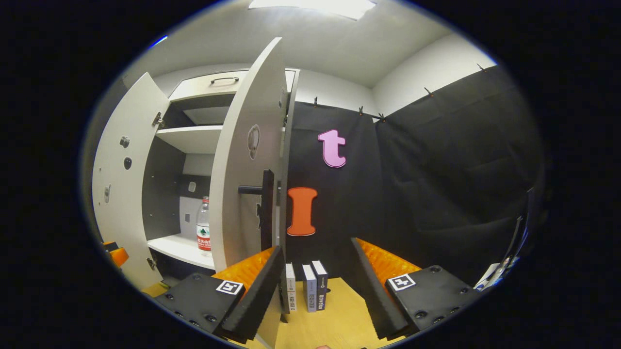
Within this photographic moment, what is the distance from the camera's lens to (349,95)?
158.3 centimetres

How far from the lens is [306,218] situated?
0.836 m

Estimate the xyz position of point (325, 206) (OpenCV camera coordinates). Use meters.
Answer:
(0.087, 0.185, 0.891)

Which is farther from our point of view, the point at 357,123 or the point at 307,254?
the point at 357,123

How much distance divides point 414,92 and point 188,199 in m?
2.125

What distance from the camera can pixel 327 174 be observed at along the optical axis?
3.056 ft

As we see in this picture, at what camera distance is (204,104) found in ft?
1.459

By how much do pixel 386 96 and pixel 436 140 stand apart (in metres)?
1.259

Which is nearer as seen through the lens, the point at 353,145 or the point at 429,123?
the point at 429,123

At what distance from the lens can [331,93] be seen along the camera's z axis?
152.1 centimetres

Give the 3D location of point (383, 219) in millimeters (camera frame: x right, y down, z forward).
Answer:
(497, 317, 945)

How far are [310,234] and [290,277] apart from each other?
362 millimetres

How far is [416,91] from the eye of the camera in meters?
1.093

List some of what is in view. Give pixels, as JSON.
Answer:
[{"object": "square marker", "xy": [229, 286]}]

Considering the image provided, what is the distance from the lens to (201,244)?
1.166 feet

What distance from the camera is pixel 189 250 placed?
37.8 centimetres

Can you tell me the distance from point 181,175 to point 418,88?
212.9 cm

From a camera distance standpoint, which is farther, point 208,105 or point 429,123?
point 429,123
